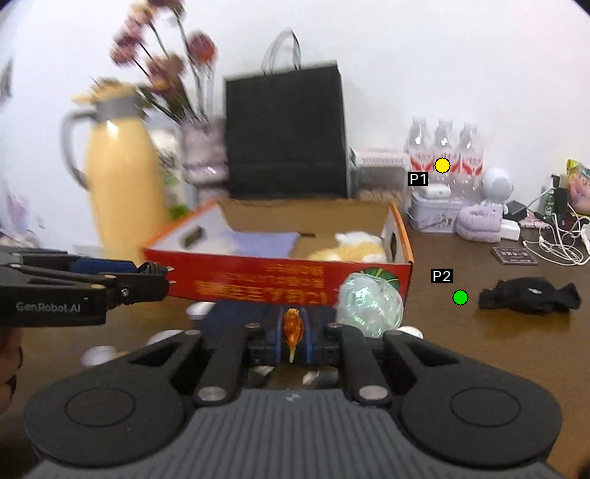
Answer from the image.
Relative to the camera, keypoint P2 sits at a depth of 12 inches.
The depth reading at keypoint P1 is 20 inches.
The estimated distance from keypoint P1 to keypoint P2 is 13 inches.
